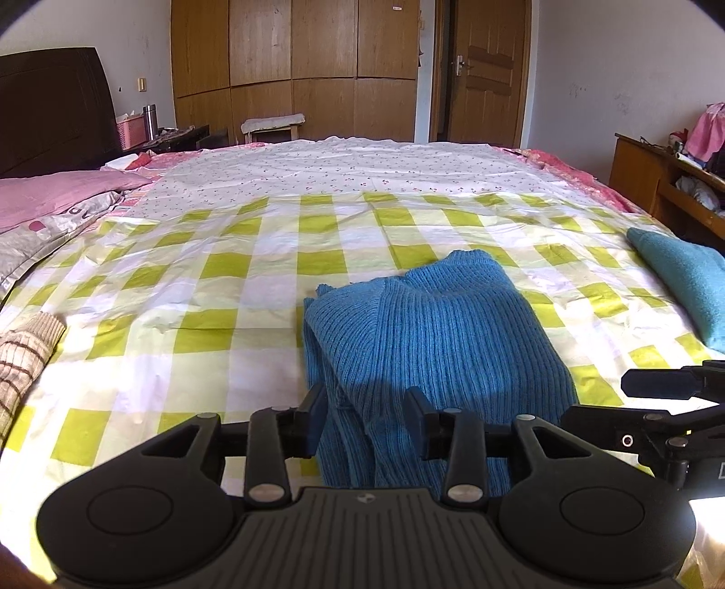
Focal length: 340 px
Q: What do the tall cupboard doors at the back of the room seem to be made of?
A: They seem to be made of brown wood.
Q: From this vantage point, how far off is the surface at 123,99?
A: 1144 mm
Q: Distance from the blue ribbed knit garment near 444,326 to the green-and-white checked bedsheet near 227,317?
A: 194 mm
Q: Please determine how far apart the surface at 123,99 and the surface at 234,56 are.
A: 810 mm
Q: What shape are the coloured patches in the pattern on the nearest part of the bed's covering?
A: Squares or rectangles
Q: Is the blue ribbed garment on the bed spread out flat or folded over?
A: Folded over
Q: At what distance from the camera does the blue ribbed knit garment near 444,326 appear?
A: 222 mm
